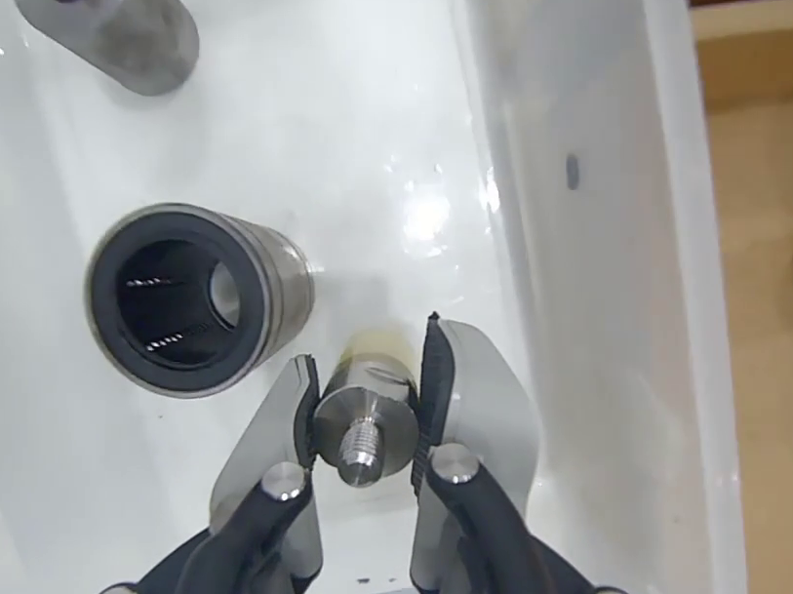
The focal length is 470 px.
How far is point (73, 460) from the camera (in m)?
0.196
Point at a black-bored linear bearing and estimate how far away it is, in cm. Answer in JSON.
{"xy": [192, 313], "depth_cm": 16.6}
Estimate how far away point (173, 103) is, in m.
0.176
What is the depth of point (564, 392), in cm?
17.8
